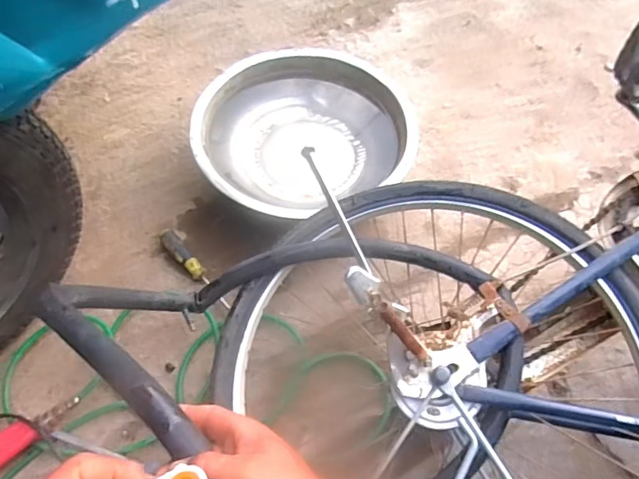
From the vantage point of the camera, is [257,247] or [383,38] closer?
[257,247]

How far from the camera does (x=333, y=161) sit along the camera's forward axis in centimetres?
87.5

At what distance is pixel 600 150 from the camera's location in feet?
3.212

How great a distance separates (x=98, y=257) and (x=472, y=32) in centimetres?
97.0

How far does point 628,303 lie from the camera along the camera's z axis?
0.584m

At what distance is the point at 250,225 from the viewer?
0.833 m

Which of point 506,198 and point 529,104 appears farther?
point 529,104

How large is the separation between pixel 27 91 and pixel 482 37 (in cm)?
102.0

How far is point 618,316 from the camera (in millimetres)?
596

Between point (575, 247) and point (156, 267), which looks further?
point (156, 267)

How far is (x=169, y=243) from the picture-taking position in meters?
0.776

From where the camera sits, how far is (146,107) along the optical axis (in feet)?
3.182

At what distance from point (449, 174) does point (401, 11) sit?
1.668 feet

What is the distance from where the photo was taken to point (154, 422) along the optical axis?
0.353 metres

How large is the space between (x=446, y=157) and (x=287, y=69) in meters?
0.349

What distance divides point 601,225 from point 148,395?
65.3cm

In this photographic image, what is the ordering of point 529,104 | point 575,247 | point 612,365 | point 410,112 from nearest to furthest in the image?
point 575,247 < point 612,365 < point 410,112 < point 529,104

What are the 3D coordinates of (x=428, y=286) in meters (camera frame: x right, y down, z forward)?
(0.178, 0.077, 0.787)

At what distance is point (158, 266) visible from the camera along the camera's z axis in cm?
77.9

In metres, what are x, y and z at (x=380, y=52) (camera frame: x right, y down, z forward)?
(0.138, -0.424, 1.095)

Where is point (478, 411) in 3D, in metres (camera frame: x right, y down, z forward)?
(0.174, 0.189, 0.531)

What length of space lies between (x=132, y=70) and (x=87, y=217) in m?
0.382

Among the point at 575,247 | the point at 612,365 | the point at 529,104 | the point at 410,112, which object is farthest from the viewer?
the point at 529,104
